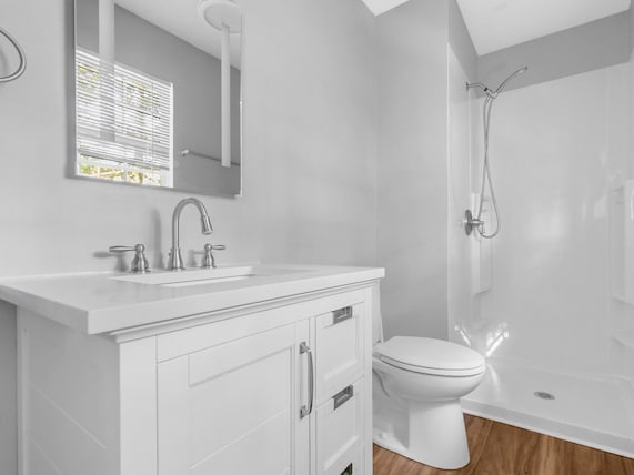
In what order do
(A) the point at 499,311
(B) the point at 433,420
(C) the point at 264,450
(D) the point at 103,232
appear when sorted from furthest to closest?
1. (A) the point at 499,311
2. (B) the point at 433,420
3. (D) the point at 103,232
4. (C) the point at 264,450

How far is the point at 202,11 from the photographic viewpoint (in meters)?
1.27

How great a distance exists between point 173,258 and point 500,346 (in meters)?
2.55

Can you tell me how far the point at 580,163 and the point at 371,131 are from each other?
148cm

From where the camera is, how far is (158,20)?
115cm

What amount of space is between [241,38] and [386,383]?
160 cm

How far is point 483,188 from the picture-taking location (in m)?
2.56

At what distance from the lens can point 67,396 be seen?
686 millimetres

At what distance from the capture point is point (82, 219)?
38.1 inches

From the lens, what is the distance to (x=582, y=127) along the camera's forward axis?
7.79 feet

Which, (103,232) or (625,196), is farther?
(625,196)

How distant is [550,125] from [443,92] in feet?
3.41

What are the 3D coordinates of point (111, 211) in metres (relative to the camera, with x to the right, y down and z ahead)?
(-0.58, -0.07, 1.02)

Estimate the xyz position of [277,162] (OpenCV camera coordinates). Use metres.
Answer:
(-0.17, -0.33, 1.57)

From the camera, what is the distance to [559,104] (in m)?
2.46

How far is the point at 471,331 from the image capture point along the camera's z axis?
250cm

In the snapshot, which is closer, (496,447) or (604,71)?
(496,447)

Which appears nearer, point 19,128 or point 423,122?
point 19,128

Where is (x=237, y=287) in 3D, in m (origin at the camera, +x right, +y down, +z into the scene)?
(-0.16, 0.10, 0.71)

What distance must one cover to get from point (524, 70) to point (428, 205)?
129 cm

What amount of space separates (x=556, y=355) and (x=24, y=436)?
2.91 meters

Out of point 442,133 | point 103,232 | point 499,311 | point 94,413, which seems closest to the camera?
point 94,413

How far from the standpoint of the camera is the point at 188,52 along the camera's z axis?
1.23 meters
